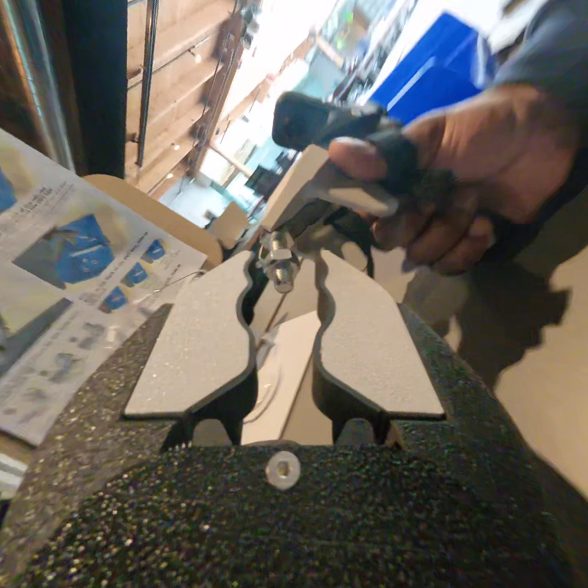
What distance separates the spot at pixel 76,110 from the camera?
about 2715mm
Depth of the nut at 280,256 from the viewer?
about 138mm
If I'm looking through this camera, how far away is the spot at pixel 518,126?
about 152mm
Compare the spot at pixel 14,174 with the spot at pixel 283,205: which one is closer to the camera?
the spot at pixel 283,205
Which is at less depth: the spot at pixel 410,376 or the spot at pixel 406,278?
the spot at pixel 410,376
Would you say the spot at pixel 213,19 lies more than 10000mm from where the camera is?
no
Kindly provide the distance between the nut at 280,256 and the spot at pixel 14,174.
about 433mm
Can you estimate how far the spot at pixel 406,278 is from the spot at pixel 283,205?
about 182mm
